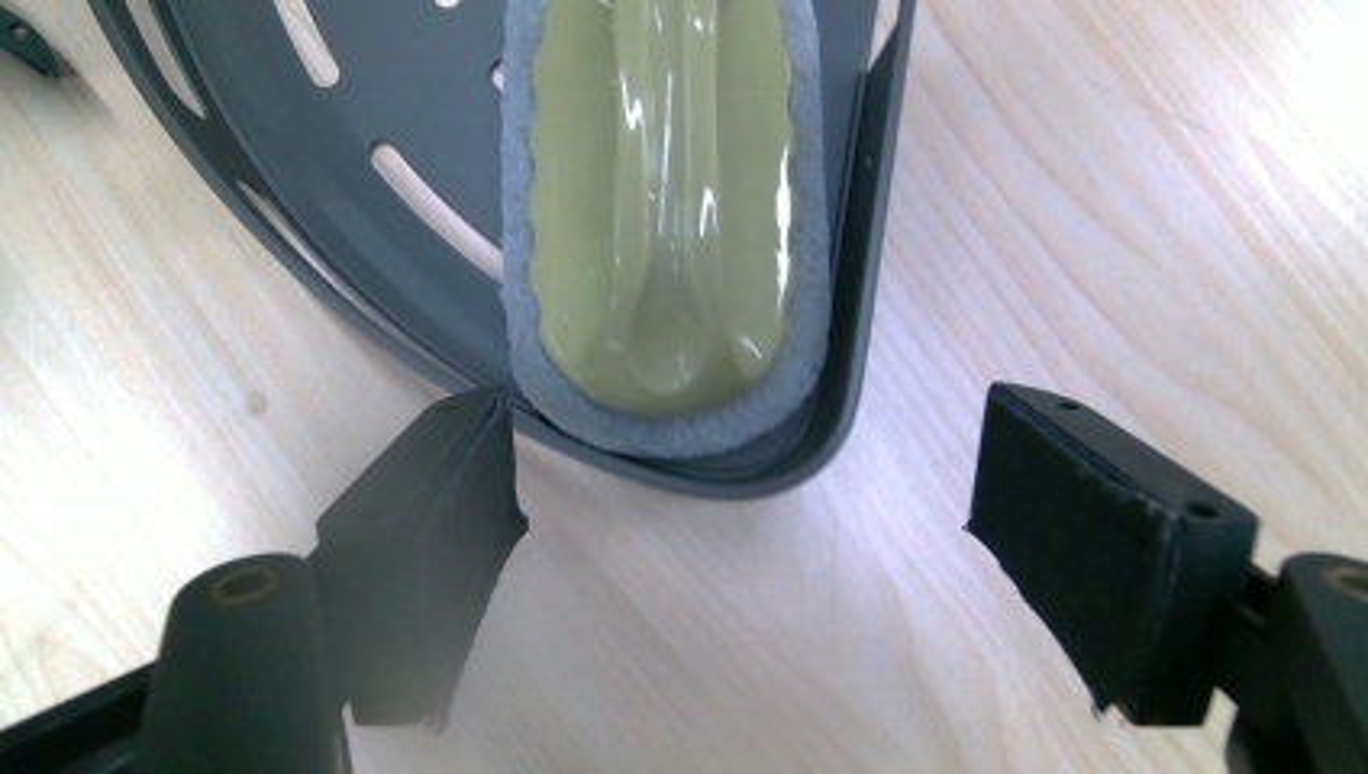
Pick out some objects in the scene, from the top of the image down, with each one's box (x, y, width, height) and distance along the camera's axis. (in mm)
dark gray plastic rack: [90, 0, 823, 497], 191 mm
green sponge brush: [500, 0, 329, 458], 144 mm
black plastic part: [968, 384, 290, 342], 86 mm
black plastic part: [136, 555, 212, 219], 65 mm

